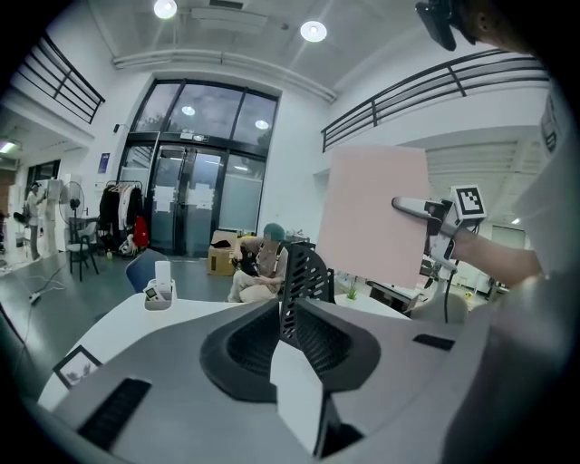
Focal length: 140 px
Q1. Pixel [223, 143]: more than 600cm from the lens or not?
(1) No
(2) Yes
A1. 1

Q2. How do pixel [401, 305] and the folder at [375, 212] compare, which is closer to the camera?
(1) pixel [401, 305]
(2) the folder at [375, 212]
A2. 2

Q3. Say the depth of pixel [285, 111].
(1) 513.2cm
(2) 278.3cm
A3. 2

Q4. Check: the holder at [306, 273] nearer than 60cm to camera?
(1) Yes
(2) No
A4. 1

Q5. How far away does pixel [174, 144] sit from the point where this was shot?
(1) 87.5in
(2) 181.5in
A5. 1

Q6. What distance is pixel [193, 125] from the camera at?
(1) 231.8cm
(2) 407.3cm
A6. 1

